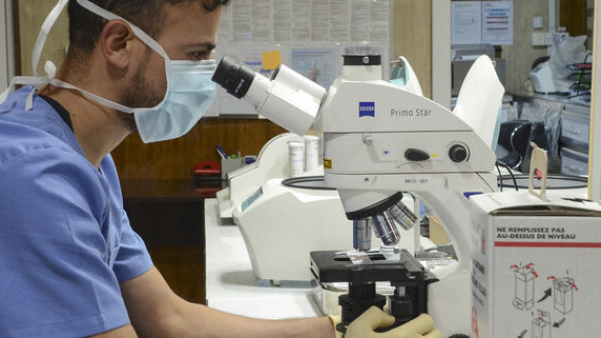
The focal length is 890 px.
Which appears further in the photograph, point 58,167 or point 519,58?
point 519,58

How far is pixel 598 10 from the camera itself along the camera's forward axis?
1.22 metres

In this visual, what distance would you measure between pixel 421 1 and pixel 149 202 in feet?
5.32

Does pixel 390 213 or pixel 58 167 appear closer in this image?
pixel 58 167

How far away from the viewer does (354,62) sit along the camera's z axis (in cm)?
150

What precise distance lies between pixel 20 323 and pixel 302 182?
1294mm

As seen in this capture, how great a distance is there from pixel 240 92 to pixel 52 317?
576mm

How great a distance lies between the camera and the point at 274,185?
2271 mm

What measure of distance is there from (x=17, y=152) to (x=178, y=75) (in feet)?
1.17

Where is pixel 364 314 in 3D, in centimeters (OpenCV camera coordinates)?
(10, 23, 141)

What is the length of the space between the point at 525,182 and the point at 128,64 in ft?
5.09

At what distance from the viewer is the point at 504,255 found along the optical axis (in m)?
1.08

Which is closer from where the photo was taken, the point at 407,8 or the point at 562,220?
the point at 562,220

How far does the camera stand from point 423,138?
1511mm

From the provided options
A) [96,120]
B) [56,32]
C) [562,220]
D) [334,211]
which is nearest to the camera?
[562,220]

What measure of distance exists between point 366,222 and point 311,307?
463 millimetres

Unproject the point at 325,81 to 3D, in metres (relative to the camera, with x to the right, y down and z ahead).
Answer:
(0.12, -0.43, 4.33)

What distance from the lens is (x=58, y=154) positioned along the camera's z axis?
3.85 ft

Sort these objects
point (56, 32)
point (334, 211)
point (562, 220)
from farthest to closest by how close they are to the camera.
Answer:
point (56, 32) > point (334, 211) > point (562, 220)

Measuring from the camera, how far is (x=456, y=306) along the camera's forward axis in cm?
146

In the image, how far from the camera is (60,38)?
4146mm

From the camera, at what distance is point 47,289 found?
1.12 m

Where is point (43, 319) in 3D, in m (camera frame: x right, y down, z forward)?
(-0.32, 0.19, 1.12)
